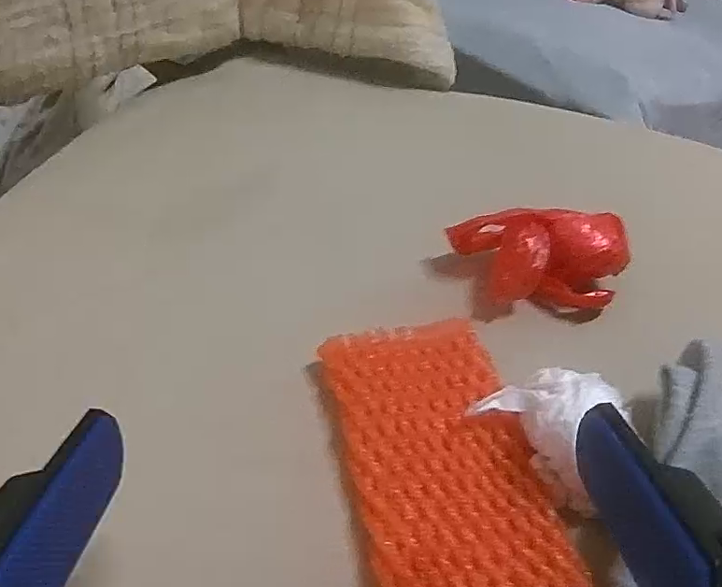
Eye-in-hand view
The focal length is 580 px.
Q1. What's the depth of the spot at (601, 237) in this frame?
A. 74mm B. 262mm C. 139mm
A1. B. 262mm

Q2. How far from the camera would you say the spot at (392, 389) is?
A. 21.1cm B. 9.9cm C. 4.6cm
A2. A. 21.1cm

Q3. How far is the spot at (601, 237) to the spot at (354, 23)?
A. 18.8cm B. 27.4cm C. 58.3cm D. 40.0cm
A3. B. 27.4cm

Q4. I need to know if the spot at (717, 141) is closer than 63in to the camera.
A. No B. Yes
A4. B. Yes

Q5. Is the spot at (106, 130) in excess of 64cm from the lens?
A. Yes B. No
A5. B. No

